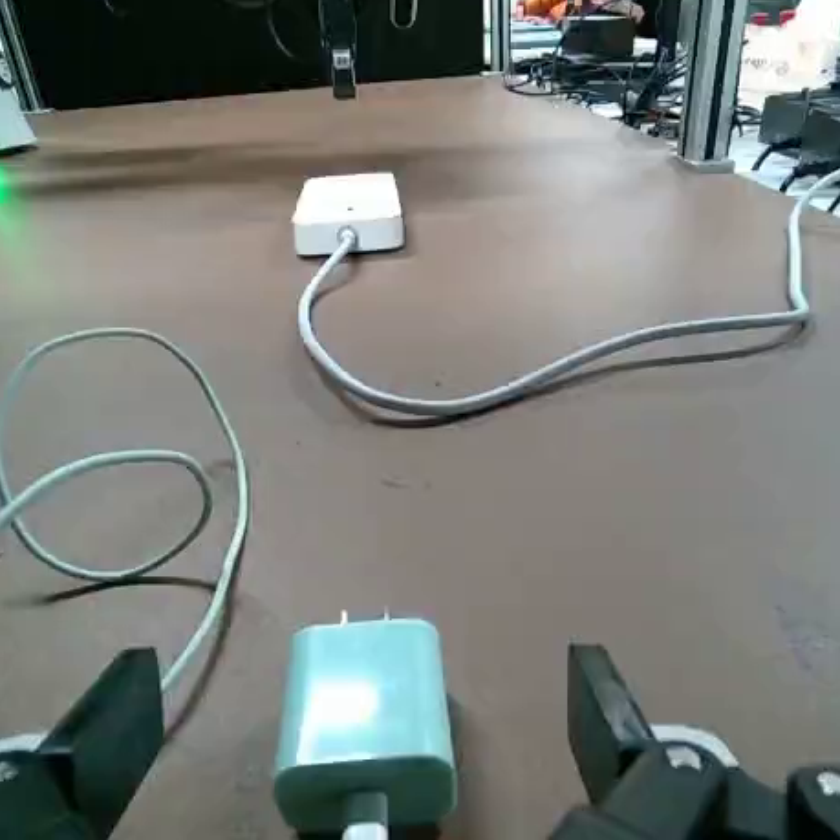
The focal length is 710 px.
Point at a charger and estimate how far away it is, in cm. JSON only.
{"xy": [368, 723], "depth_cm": 16.5}
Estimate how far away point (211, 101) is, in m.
1.638
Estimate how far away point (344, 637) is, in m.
0.189
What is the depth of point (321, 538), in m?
0.265
